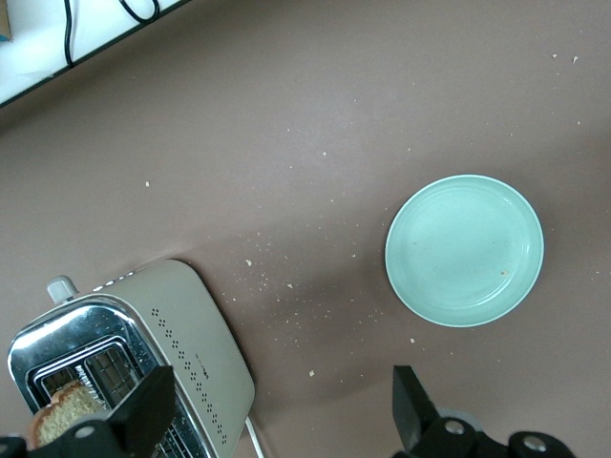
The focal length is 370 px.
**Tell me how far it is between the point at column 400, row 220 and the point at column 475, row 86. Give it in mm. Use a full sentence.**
The vector from the point at column 400, row 220 to the point at column 475, row 86 has a length of 191 mm.

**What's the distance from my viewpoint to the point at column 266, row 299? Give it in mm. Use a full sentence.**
In camera coordinates, the point at column 266, row 299 has a depth of 520 mm.

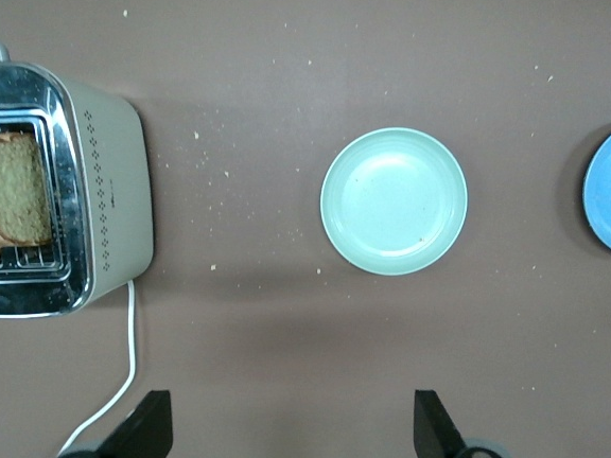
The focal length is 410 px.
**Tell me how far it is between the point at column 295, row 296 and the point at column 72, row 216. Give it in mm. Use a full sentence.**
The vector from the point at column 295, row 296 to the point at column 72, row 216 has a length of 305 mm.

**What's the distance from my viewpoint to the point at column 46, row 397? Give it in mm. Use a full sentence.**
In camera coordinates, the point at column 46, row 397 has a depth of 630 mm.

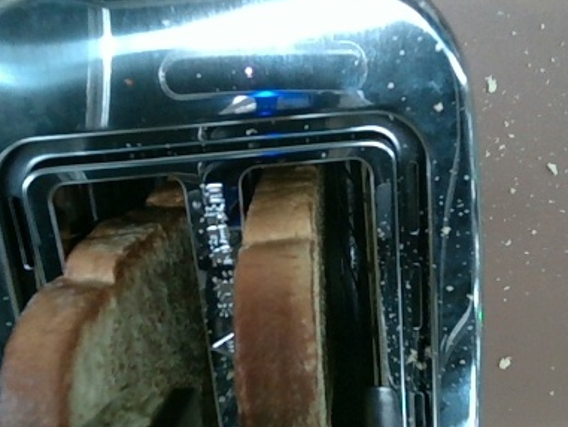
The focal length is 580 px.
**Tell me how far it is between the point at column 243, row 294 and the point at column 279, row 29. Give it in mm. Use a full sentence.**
The vector from the point at column 243, row 294 to the point at column 279, row 29 has a length of 66 mm.

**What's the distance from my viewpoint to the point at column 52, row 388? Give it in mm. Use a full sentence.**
In camera coordinates, the point at column 52, row 388 has a depth of 134 mm.

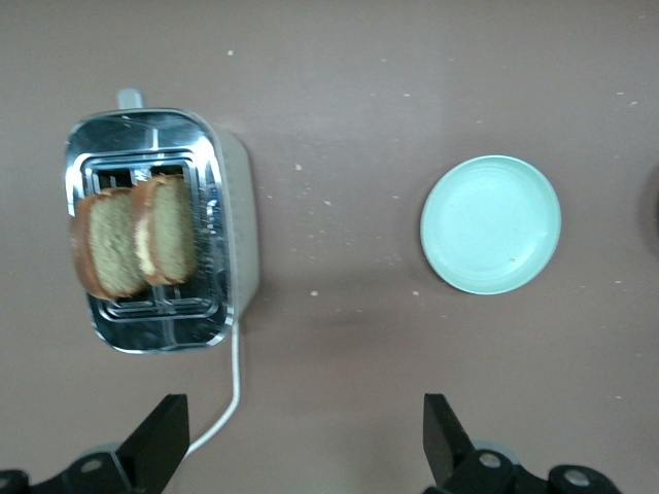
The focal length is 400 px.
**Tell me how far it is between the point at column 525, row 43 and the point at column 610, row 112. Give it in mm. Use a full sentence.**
The vector from the point at column 525, row 43 to the point at column 610, row 112 has a length of 158 mm.

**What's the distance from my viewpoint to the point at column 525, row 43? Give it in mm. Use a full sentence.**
In camera coordinates, the point at column 525, row 43 has a depth of 546 mm.

